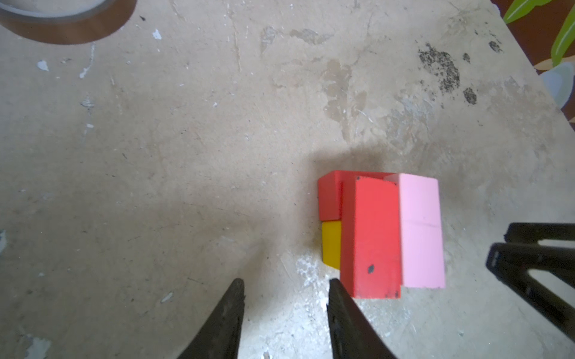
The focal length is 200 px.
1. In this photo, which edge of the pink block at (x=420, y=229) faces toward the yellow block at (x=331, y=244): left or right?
left
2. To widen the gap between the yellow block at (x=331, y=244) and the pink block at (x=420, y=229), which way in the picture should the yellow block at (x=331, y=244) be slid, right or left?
left
